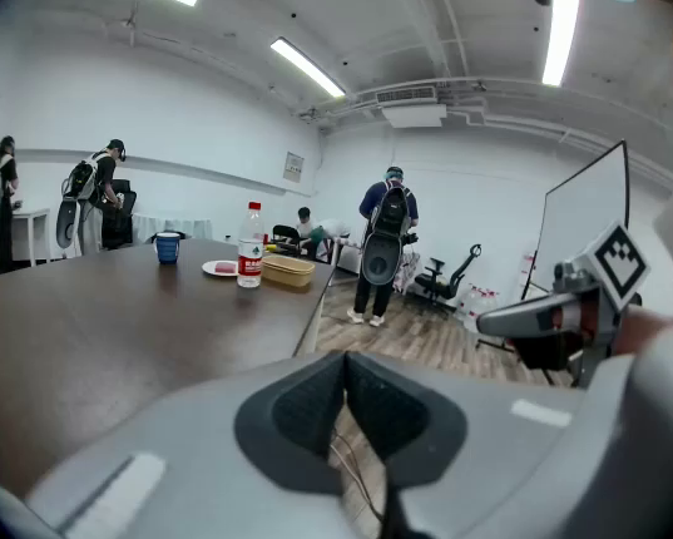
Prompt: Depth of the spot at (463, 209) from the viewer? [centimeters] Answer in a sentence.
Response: The spot at (463, 209) appears at a camera distance of 245.1 cm.

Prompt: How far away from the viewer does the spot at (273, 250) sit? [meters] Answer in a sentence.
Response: Seen from the camera, the spot at (273, 250) lies at a depth of 2.429 m.

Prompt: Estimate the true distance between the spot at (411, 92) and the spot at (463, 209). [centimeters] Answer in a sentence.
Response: The segment joining the spot at (411, 92) and the spot at (463, 209) has a length of 188.3 cm.

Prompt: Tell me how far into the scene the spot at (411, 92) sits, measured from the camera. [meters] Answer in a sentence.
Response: Along the camera's viewing axis, the spot at (411, 92) is 1.893 m out.

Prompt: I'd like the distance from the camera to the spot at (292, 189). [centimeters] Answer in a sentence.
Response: Seen from the camera, the spot at (292, 189) lies at a depth of 393.5 cm.

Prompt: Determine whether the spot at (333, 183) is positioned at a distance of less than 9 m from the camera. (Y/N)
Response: Y

